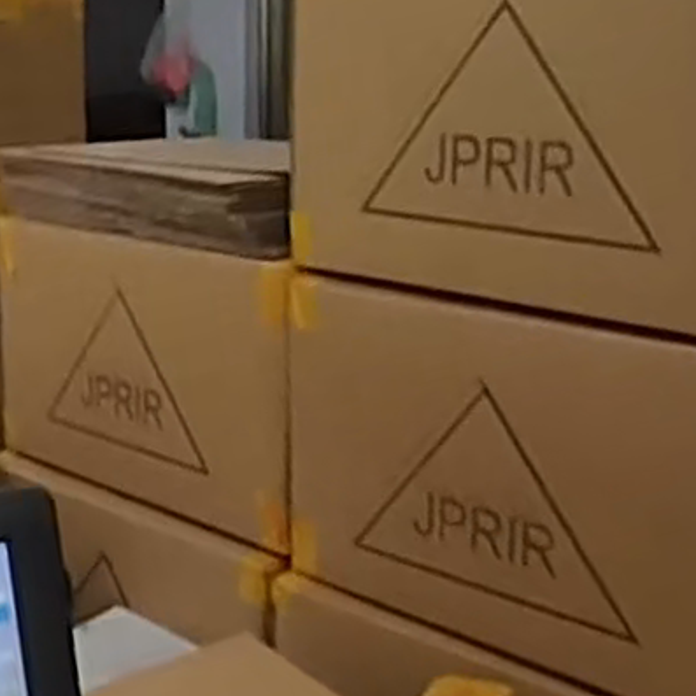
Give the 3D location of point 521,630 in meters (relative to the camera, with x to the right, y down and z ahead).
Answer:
(0.174, 0.284, 1.278)

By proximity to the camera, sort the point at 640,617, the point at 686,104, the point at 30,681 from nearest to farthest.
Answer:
the point at 30,681 < the point at 686,104 < the point at 640,617

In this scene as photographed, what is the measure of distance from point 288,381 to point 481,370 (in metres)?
0.284

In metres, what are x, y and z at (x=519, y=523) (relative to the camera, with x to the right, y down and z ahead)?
(0.170, 0.174, 1.265)

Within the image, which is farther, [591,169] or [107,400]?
[107,400]

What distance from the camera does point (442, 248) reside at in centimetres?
129.9

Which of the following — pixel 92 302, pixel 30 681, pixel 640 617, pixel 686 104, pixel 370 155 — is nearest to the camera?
pixel 30 681

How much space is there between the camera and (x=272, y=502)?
150.8 centimetres

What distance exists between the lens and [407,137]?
4.223ft

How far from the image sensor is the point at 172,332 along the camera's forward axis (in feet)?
5.184

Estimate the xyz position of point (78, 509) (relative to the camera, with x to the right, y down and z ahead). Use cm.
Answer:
(-38.2, 22.7, 174.9)

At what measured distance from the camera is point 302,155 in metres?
1.393

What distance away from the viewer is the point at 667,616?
1.158 meters

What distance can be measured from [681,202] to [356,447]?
0.482 m

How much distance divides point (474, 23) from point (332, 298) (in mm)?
349

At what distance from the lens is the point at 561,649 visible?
124.5 cm

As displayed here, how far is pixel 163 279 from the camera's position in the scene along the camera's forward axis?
62.08 inches

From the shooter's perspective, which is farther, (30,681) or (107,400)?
(107,400)

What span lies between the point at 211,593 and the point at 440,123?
27.19 inches

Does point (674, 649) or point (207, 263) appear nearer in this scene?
point (674, 649)

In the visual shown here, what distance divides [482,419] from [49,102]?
134.9 cm

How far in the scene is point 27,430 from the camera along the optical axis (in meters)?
1.826

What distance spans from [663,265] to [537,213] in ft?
0.455
